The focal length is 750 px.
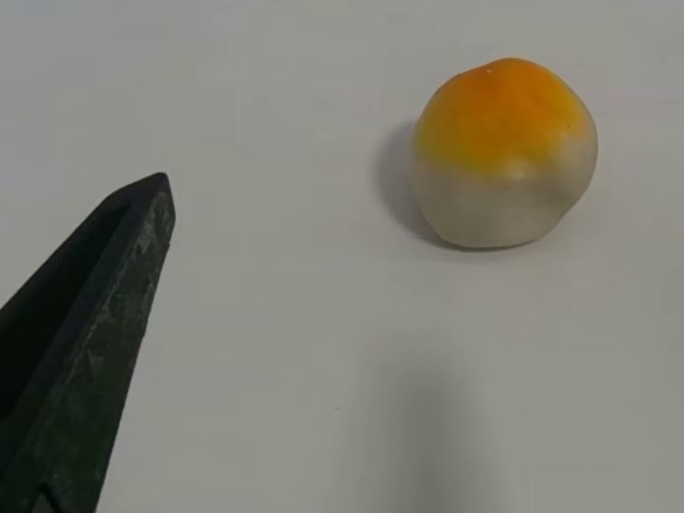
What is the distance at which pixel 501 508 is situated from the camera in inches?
7.05

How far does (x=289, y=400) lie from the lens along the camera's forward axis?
7.81 inches

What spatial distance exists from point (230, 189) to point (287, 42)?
3.53 inches

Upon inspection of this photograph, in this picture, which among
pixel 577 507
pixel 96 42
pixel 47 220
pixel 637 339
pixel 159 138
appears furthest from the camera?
pixel 96 42

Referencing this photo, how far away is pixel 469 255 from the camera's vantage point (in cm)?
23.2

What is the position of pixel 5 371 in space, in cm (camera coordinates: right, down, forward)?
(-3.7, 1.2, 8.5)

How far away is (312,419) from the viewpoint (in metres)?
0.20

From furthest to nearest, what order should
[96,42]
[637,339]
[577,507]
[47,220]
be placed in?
[96,42] > [47,220] > [637,339] > [577,507]

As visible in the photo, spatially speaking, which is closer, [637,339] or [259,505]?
[259,505]

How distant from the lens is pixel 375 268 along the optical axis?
0.23 meters

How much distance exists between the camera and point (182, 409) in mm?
197

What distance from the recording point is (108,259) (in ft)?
0.33

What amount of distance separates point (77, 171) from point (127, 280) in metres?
0.17

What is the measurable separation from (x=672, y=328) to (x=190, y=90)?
189 millimetres

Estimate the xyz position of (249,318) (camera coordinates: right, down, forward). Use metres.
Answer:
(-0.026, 0.017, 0.216)

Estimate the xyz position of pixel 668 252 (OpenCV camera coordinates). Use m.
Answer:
(0.104, -0.001, 0.232)

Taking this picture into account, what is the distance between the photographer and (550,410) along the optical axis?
19.6 centimetres

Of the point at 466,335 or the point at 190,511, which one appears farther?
the point at 466,335

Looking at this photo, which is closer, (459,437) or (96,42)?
(459,437)

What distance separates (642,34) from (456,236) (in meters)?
0.16

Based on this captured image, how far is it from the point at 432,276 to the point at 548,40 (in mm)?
145

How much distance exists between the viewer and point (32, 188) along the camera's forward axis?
0.822 ft

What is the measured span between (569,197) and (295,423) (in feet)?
0.34
